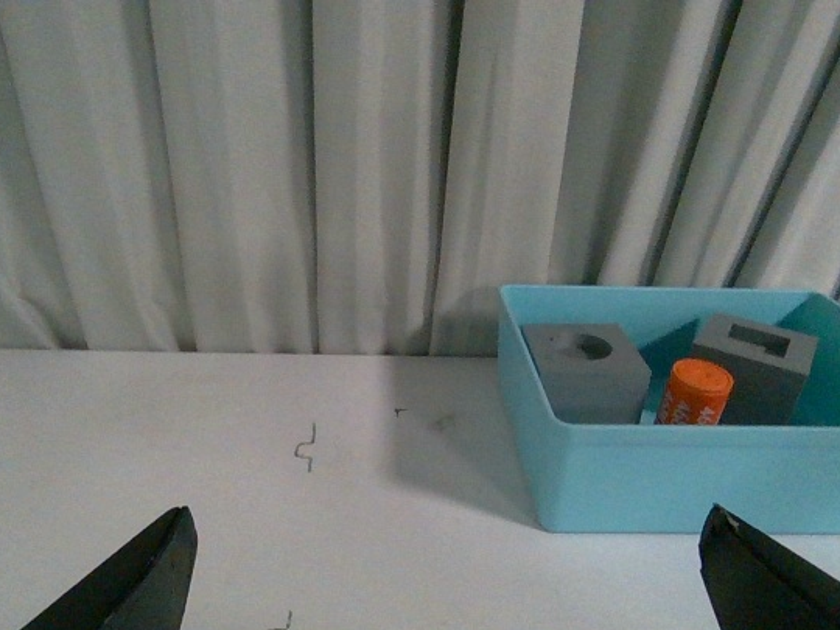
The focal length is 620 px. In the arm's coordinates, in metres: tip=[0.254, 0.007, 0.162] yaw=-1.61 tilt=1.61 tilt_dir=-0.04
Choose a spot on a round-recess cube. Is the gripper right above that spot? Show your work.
Round-recess cube: at (585, 371)
Going straight down, the gripper lands: below the picture
Error right in the picture ≈ 0.164 m
Error up in the picture ≈ 0.361 m
Picture right, in the arm's axes = (cos(yaw), sin(yaw)) = (cos(-1.61), sin(-1.61)) = (-0.039, -0.999)
Picture up, in the arm's axes = (-sin(yaw), cos(yaw)) = (0.999, -0.039)
Move = error right × picture right + error up × picture up = 0.164 × (-0.039, -0.999) + 0.361 × (0.999, -0.039) = (0.354, -0.178) m
Goal = tip + move = (0.254, 0.007) + (0.354, -0.178) = (0.608, -0.171) m
Length of the move = √(0.354² + (-0.178)²) = 0.396 m
Lined up (within 0.02 m)? 0.396 ≥ 0.02, so no
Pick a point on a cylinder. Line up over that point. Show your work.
Cylinder: at (694, 392)
Going straight down, the gripper lands: below the picture
Error right in the picture ≈ 0.239 m
Error up in the picture ≈ 0.331 m
Picture right, in the arm's axes = (cos(yaw), sin(yaw)) = (cos(-1.61), sin(-1.61)) = (-0.039, -0.999)
Picture up, in the arm's axes = (-sin(yaw), cos(yaw)) = (0.999, -0.039)
Move = error right × picture right + error up × picture up = 0.239 × (-0.039, -0.999) + 0.331 × (0.999, -0.039) = (0.321, -0.252) m
Goal = tip + move = (0.254, 0.007) + (0.321, -0.252) = (0.575, -0.245) m
Length of the move = √(0.321² + (-0.252)²) = 0.408 m
Already lined up (within 0.02 m)? 0.408 ≥ 0.02, so no
